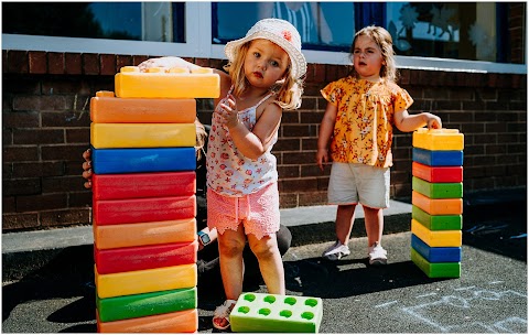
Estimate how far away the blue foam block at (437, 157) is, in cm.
312.7
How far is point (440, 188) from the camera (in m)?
3.176
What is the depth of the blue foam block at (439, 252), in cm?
317.6
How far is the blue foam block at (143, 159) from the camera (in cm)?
193.5
